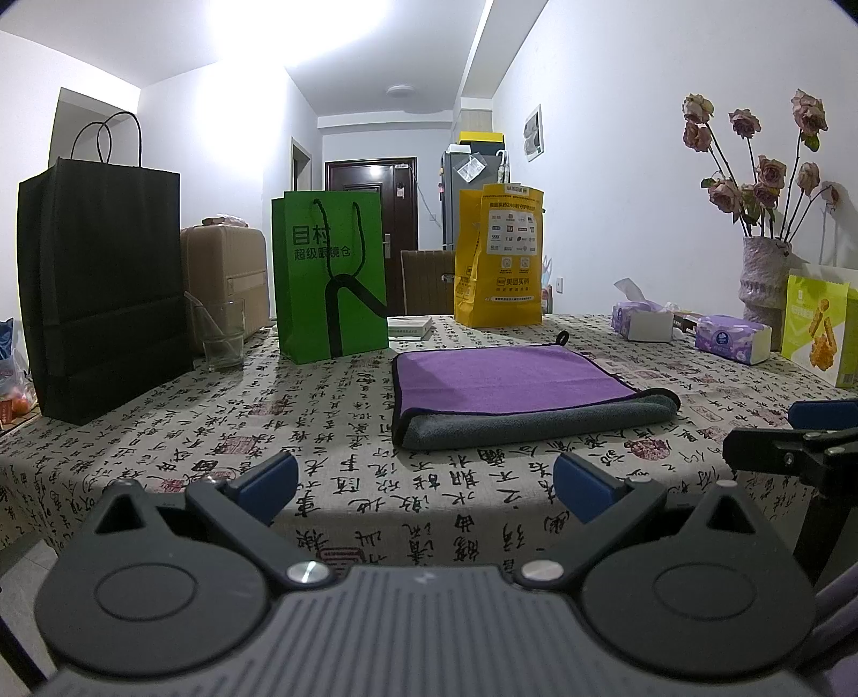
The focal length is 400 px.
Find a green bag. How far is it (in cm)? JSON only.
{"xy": [330, 274], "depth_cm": 60.7}
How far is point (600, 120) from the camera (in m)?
1.463
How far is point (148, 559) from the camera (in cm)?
5.1
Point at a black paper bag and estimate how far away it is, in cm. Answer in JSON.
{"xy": [108, 290], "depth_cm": 38.6}
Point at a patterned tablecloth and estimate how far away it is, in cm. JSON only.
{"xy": [333, 429], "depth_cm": 37.9}
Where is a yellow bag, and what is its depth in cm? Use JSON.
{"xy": [499, 258], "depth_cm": 80.4}
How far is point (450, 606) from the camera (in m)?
0.051
